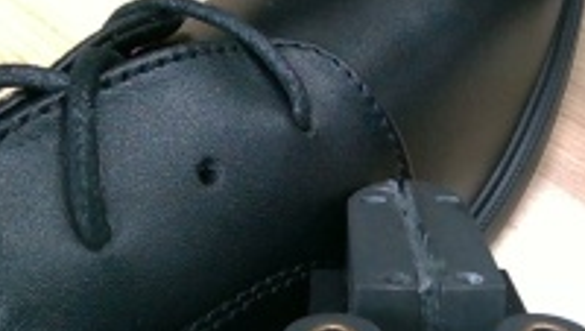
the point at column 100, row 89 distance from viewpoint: 8.6 cm
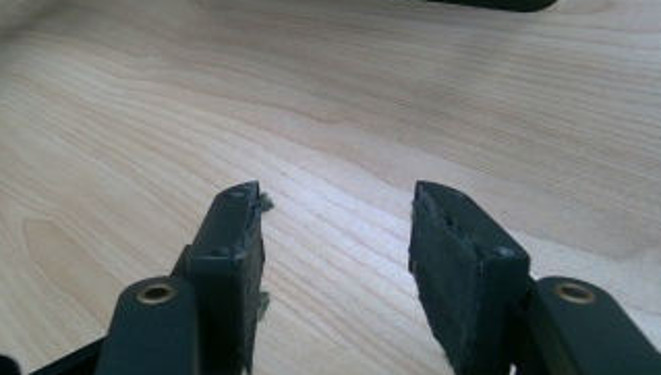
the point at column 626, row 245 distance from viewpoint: 15.4 cm
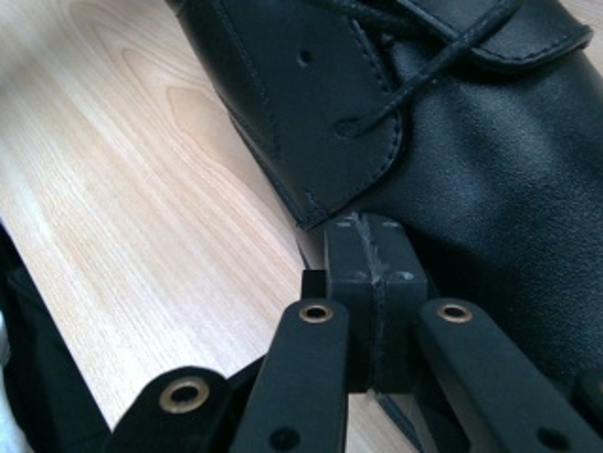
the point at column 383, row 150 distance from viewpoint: 9.5 cm
